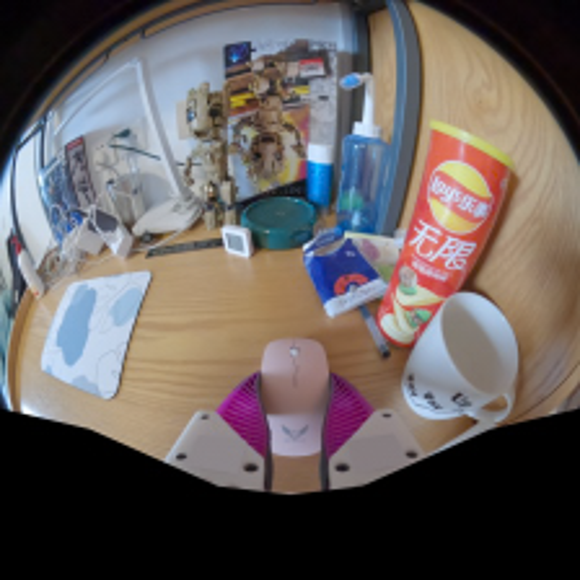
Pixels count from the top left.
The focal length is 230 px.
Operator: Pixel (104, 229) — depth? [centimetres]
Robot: The camera is 31.1 centimetres from pixel (104, 229).
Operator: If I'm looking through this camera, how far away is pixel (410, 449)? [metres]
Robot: Maybe 0.063 metres.
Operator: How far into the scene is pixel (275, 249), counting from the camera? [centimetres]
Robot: Close to 33.6 centimetres.
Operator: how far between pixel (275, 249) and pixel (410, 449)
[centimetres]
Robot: They're about 30.7 centimetres apart.
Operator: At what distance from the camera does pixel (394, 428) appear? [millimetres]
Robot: Somewhere near 81 millimetres.
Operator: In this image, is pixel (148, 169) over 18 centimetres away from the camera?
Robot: yes
